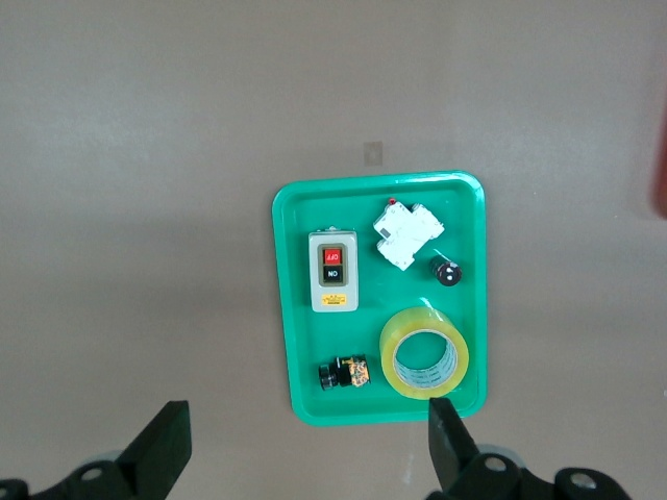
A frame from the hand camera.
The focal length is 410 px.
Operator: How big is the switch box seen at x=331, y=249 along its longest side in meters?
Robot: about 0.101 m
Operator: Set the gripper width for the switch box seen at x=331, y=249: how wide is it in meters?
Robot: about 0.057 m
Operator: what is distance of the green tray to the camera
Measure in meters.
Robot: about 0.522 m
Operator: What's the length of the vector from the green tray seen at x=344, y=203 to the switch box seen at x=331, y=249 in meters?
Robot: about 0.072 m
